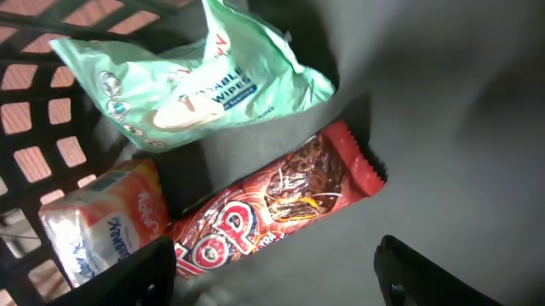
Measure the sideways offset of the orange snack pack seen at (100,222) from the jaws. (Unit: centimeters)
Left: 8.6cm

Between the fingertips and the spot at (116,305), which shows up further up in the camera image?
The fingertips

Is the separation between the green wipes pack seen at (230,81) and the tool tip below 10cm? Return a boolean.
True

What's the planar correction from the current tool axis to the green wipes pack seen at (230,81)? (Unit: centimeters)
Left: 1.7cm and up: 4.9cm

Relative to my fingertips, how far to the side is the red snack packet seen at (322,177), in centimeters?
Right: 2.6cm

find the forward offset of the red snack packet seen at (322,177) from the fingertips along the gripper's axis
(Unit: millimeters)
Approximately 55mm

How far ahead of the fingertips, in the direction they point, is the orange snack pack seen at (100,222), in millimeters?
Approximately 37mm

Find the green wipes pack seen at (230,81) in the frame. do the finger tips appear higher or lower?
Lower

